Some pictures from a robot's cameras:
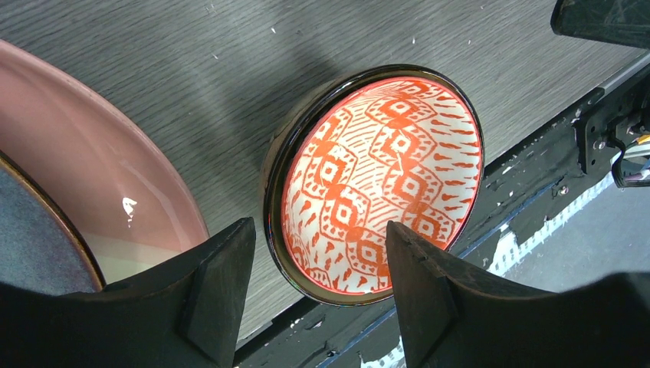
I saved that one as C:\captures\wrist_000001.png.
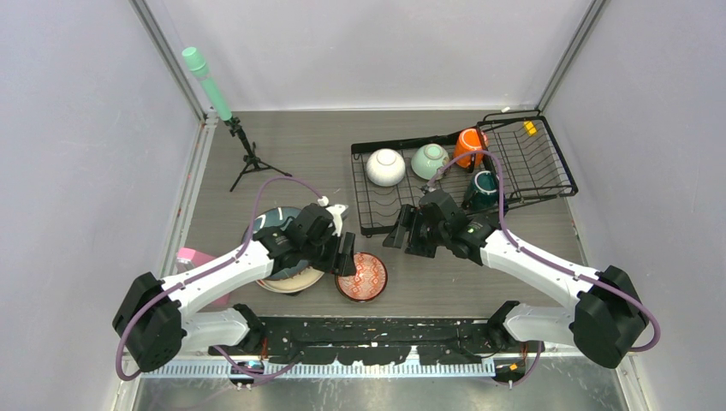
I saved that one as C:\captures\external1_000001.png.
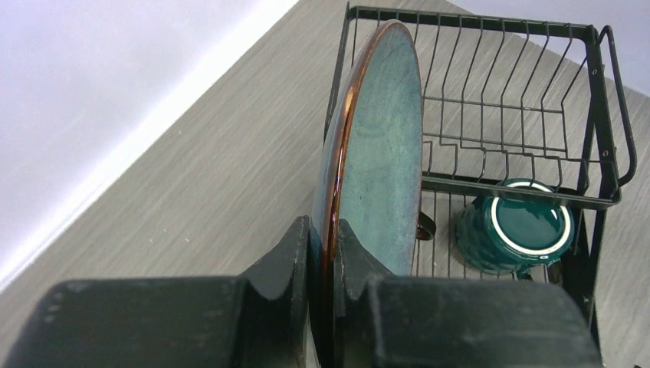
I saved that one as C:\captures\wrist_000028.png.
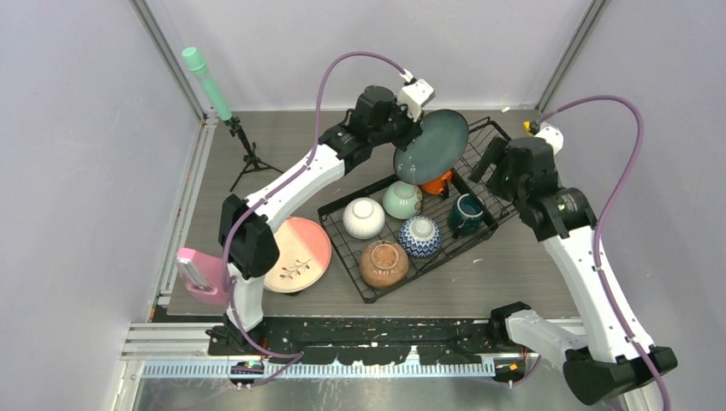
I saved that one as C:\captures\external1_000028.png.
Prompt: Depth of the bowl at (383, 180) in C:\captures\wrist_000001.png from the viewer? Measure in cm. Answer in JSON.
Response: {"result_cm": 21.7}

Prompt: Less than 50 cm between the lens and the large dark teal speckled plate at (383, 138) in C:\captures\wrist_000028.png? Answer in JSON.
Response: {"result": true}

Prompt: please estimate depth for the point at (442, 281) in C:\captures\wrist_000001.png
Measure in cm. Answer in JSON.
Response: {"result_cm": 7.9}

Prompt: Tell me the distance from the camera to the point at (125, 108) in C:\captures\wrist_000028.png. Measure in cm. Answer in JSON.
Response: {"result_cm": 44.4}

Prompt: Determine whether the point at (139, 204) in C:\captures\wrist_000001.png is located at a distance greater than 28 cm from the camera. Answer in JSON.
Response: {"result": false}

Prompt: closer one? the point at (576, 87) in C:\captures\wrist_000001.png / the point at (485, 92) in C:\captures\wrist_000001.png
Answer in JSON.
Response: {"result": "point at (485, 92) in C:\\captures\\wrist_000001.png"}

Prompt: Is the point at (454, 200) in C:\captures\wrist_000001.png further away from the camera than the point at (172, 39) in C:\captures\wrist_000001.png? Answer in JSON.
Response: {"result": true}

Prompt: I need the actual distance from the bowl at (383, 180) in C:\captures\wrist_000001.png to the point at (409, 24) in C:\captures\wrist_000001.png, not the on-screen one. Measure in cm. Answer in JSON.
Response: {"result_cm": 10.2}

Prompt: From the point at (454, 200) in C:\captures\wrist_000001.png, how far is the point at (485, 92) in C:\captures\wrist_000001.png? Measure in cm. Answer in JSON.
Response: {"result_cm": 11.3}

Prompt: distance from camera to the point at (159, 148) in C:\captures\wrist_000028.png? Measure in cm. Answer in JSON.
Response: {"result_cm": 47.9}

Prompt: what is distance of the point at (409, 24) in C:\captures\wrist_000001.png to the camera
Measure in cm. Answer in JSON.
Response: {"result_cm": 21.2}

